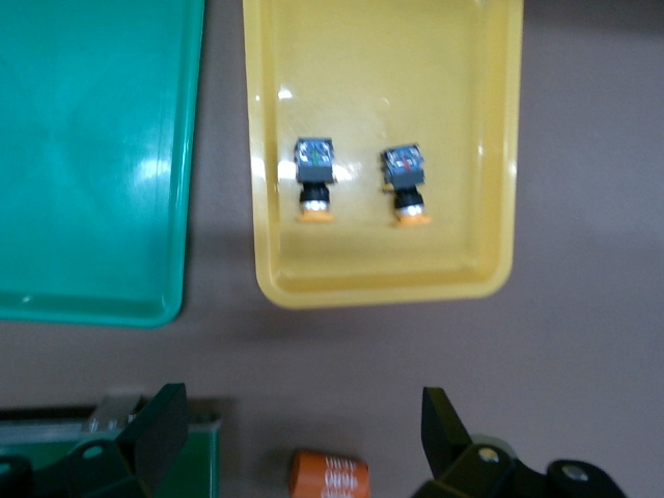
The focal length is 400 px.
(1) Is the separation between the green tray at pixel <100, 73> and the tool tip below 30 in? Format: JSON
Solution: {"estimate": true}
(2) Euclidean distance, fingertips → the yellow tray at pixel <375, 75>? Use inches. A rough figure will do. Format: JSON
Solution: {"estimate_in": 13}
